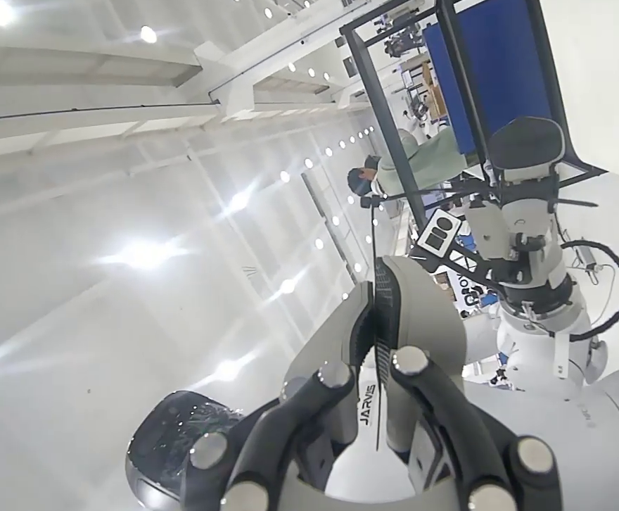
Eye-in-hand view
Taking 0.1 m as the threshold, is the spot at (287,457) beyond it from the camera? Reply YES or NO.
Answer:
NO.
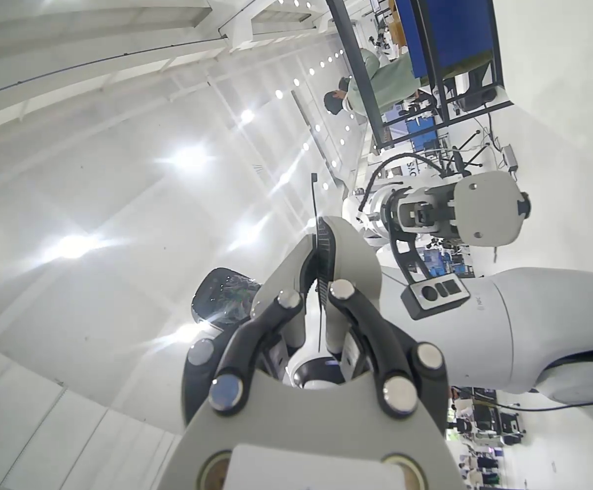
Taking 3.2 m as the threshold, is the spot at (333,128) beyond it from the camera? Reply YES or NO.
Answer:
YES.
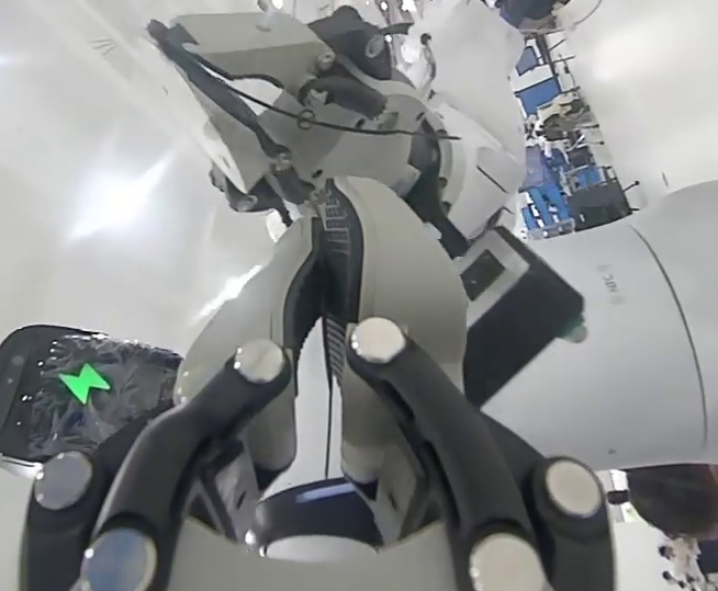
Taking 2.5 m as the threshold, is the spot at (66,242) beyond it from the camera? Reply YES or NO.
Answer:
YES.
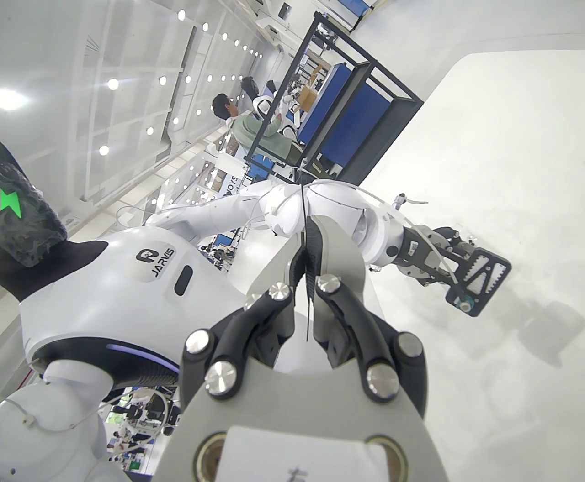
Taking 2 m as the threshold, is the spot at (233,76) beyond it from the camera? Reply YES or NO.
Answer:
YES.
